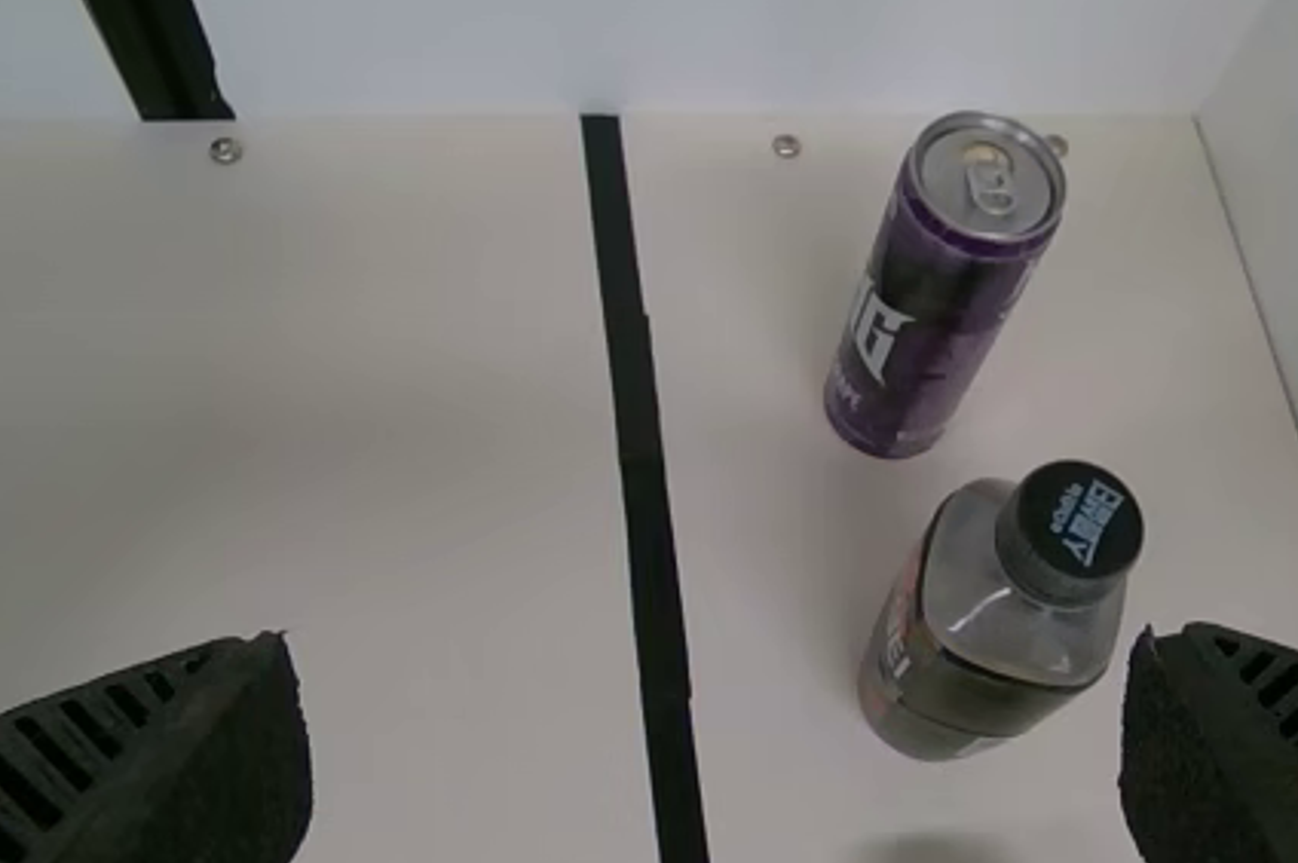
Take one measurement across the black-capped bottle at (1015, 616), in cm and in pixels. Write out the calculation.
Real size ≈ 7.1 cm
Opposite edges: (907, 562), (1109, 664)
Size in the image = √((1109 − 907)² + (664 − 562)²) = 226 px
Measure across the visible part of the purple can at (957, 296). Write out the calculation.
Real size ≈ 5.3 cm
Opposite edges: (875, 250), (1003, 322)
Size in the image = √((1003 − 875)² + (322 − 250)²) = 147 px
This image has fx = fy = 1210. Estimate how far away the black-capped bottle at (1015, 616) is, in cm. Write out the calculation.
Distance = focal length × real size / size in the image = 1210 × 7.1 / 226 = 38.0 cm
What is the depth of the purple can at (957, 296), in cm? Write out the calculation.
Distance = focal length × real size / size in the image = 1210 × 5.3 / 147 = 43.6 cm
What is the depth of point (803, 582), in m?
0.501
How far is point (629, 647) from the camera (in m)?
0.479
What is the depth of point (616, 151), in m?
0.569
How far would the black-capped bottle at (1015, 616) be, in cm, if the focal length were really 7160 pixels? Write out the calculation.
Distance = focal length × real size / size in the image = 7160 × 7.1 / 226 = 224.9 cm
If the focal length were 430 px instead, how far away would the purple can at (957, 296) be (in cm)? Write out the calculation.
Distance = focal length × real size / size in the image = 430 × 5.3 / 147 = 15.5 cm
